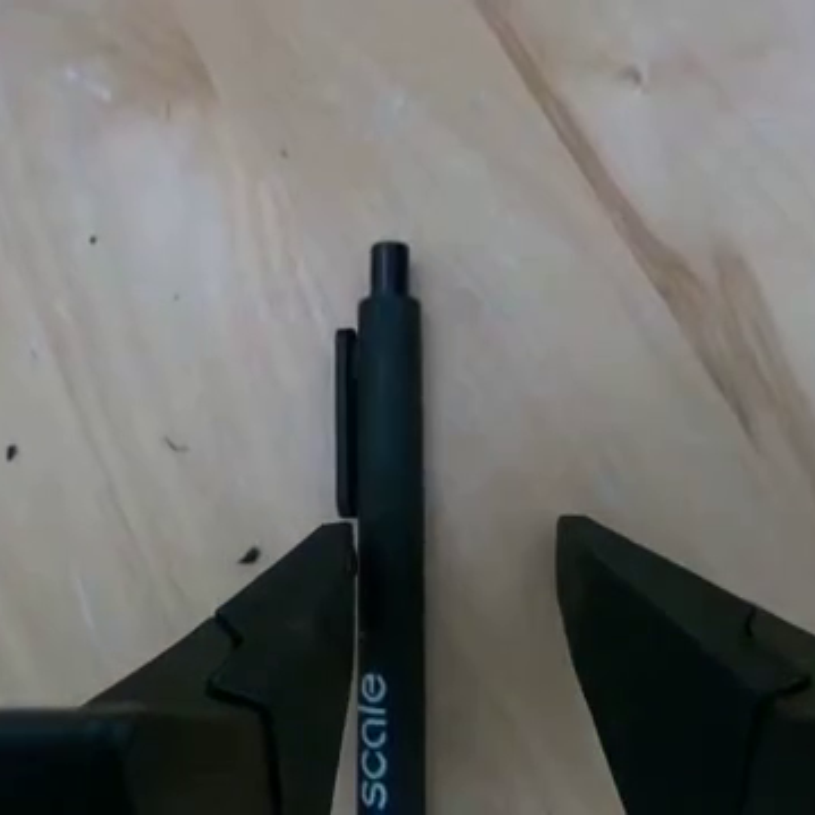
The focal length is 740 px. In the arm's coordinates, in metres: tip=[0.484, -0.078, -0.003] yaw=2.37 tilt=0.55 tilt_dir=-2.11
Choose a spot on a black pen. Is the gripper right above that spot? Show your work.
Black pen: pixel (390, 521)
Where the gripper would land: (448, 543)
Error right in the picture ≈ -0.006 m
Error up in the picture ≈ 0.002 m
Picture right, in the arm's axes = (cos(yaw), sin(yaw)) = (cos(2.37), sin(2.37)) = (-0.717, 0.697)
Picture up, in the arm's axes = (-sin(yaw), cos(yaw)) = (-0.697, -0.717)
Move = error right × picture right + error up × picture up = -0.006 × (-0.717, 0.697) + 0.002 × (-0.697, -0.717) = (0.003, -0.006) m
Target = tip + move = (0.484, -0.078) + (0.003, -0.006) = (0.487, -0.084) m
Length of the move = √(0.003² + (-0.006)²) = 0.007 m
Lined up (within 0.02 m)? 0.007 < 0.02, so yes
